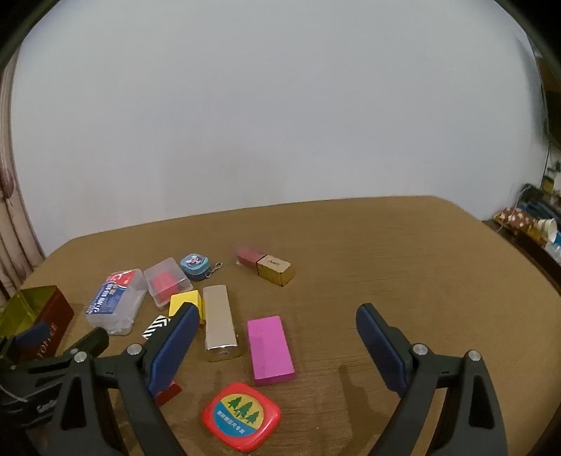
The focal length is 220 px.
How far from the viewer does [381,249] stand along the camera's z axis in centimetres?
32.2

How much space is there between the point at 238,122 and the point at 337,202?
29.3cm

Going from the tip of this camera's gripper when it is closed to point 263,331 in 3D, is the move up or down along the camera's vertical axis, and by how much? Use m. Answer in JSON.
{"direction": "down", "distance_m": 0.050}

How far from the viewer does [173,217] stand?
50.9 centimetres

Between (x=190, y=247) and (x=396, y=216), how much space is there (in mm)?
425

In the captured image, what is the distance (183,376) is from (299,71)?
1.757ft

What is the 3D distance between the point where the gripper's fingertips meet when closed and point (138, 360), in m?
0.09

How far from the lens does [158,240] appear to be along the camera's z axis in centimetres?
42.5

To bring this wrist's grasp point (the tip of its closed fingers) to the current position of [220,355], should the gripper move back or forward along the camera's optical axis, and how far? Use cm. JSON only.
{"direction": "forward", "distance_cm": 4.7}

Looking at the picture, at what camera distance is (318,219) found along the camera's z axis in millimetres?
435

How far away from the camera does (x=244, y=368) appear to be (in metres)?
0.17

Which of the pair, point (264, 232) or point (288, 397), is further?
point (264, 232)

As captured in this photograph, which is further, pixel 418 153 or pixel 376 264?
pixel 418 153

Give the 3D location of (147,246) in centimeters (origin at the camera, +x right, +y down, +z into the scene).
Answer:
(-27.1, 1.8, 40.6)

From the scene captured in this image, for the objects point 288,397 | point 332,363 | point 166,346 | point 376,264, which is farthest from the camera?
point 376,264

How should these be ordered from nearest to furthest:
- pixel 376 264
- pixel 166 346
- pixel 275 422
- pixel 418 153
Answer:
pixel 166 346
pixel 275 422
pixel 376 264
pixel 418 153

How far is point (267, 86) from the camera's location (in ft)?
1.22

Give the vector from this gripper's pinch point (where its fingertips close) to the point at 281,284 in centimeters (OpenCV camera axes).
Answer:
(0.7, 2.2, 14.1)

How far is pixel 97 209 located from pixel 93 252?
15.1 cm

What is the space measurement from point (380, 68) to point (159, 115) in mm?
515

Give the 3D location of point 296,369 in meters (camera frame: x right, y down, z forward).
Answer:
(0.019, 0.118, 0.170)

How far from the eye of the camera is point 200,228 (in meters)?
0.45

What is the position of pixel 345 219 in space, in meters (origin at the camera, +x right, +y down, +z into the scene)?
(0.144, -0.039, 0.427)

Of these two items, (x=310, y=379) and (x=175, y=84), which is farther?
(x=175, y=84)

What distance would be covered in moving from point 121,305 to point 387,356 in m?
0.28

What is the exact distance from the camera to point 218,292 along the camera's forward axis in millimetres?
238

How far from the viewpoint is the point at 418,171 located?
1.513ft
